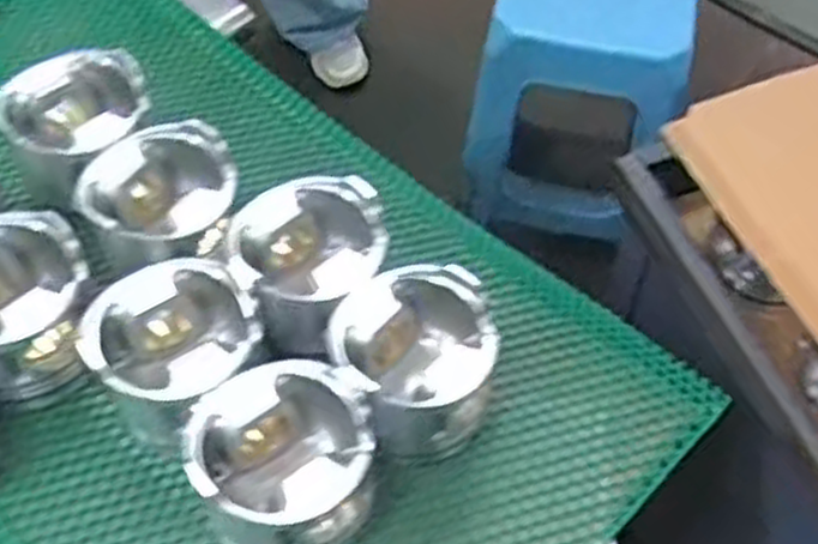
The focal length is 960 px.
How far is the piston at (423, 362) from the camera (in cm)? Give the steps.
Endpoints: (412, 264), (413, 459)
Real size ~ 14.0 cm
Size in pixels = sqrt((413 - 412)**2 + (459 - 264)**2) = 195 px
Depth = focal length * real size / size in pixels = 960 * 14.0 / 195 = 68.9 cm
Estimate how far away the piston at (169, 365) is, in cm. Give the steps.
Endpoints: (122, 417), (247, 292)
Real size ~ 12.6 cm
Size in pixels = sqrt((247 - 122)**2 + (417 - 292)**2) = 177 px
Depth = focal length * real size / size in pixels = 960 * 12.6 / 177 = 68.3 cm
